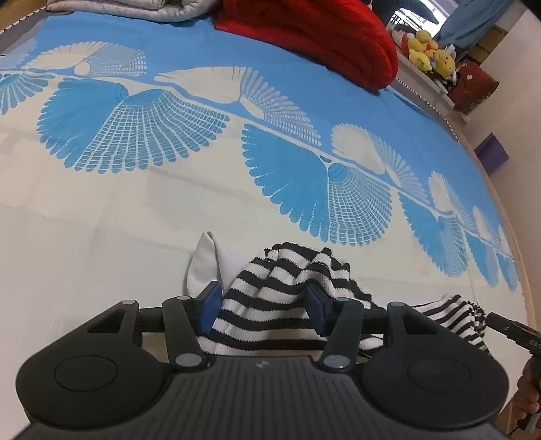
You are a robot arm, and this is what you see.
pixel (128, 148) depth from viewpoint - 23.4 cm
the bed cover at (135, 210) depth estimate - 20.8 cm
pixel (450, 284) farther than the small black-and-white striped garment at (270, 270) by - 19.7 cm
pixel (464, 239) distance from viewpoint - 47.3 cm
